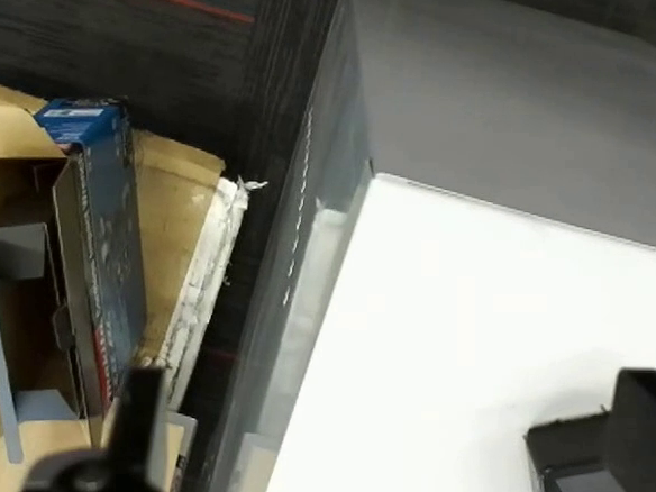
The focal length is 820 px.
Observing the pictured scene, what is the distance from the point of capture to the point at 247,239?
4.536 ft

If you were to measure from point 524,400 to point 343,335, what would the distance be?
0.079m

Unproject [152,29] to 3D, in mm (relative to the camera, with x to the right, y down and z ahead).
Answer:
(-268, -327, 1253)

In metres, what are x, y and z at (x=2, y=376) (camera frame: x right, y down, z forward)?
(-0.331, 0.133, 0.802)

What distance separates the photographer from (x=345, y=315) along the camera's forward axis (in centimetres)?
33.1

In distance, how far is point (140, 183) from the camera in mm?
1238

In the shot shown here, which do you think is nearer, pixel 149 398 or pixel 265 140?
pixel 149 398

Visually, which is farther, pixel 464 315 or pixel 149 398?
pixel 464 315

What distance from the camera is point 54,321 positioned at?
33.75 inches

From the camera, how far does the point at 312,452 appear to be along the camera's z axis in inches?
14.07

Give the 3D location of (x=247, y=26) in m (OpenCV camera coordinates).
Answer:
(-0.123, -0.328, 1.256)

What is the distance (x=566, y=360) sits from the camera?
338 mm

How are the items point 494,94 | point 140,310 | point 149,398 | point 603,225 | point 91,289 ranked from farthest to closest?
point 140,310 > point 91,289 > point 494,94 > point 603,225 > point 149,398

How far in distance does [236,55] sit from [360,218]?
3.301ft

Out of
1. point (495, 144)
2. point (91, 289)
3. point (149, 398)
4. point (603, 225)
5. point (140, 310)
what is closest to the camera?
point (149, 398)

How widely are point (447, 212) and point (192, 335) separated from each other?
106.4 centimetres

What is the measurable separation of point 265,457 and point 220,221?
90.4 cm

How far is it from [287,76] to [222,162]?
167 mm

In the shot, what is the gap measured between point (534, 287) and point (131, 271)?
0.947 m

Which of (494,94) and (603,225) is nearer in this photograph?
(603,225)

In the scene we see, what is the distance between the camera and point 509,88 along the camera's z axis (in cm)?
55.9

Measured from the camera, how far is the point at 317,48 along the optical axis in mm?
1268

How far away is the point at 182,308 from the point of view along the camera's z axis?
1312 millimetres
